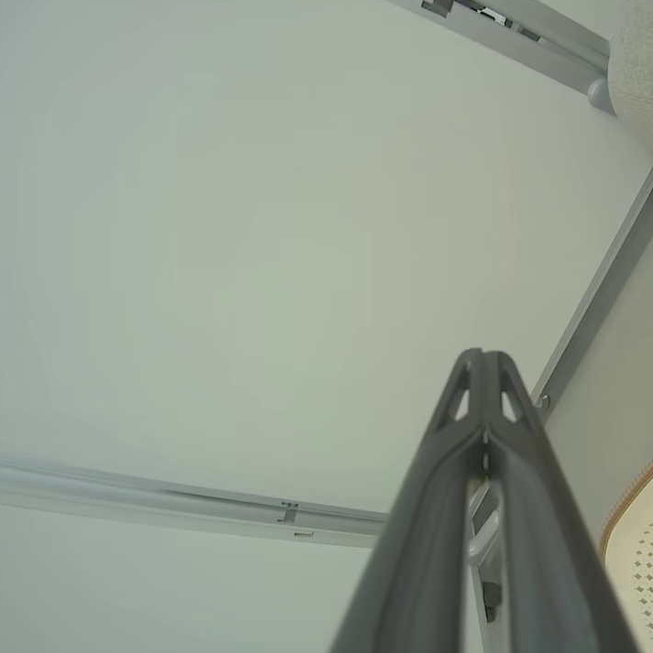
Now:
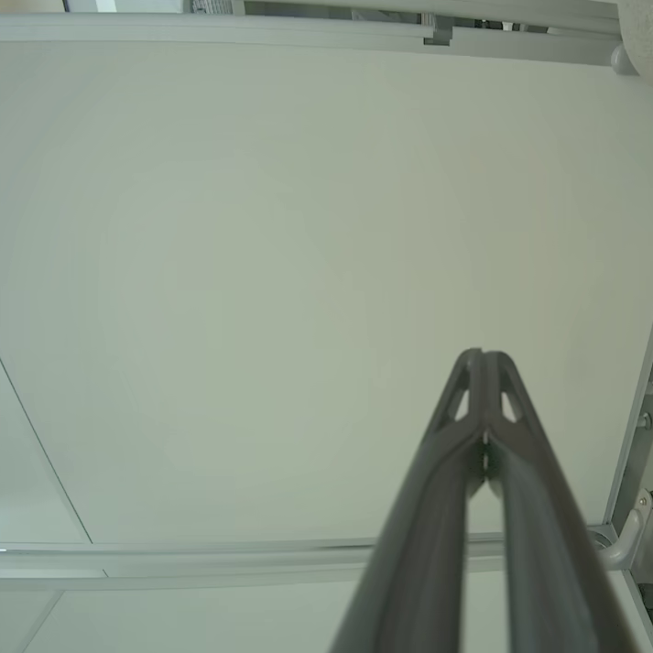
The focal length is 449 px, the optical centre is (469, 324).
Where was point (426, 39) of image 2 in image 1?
[425, 3]
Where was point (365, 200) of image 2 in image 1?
[317, 142]
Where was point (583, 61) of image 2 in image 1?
[564, 82]
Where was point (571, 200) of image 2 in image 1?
[518, 207]
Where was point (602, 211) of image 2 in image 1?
[542, 226]
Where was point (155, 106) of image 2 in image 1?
out of view
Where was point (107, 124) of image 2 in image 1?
out of view
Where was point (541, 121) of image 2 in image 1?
[511, 123]
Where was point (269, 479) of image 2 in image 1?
[129, 407]
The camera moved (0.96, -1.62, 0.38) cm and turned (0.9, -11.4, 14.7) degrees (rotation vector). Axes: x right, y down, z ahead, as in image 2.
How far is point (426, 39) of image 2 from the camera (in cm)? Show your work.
Match in image 1: (425, 3)
Lens distortion: too large to triangulate
Depth by eye ≈ 58.1 cm
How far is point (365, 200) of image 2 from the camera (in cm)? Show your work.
Match in image 1: (317, 142)
Lens distortion: small
Without the rotation = (317, 142) rotated by (-0.9, 11.4, -14.7) degrees = (374, 190)
Disparity in y = 190 - 200 = -10 px
Pixels from centre = 190 - 324 = -134 px
Depth = (focal length × move down - pixels from centre × move ahead) / disparity = (449 × (-1.62) - (-134) × 0.38) / (-10) = (-727.38 - (-50.92)) / (-10) = -676.46 / (-10) = 67.6 cm
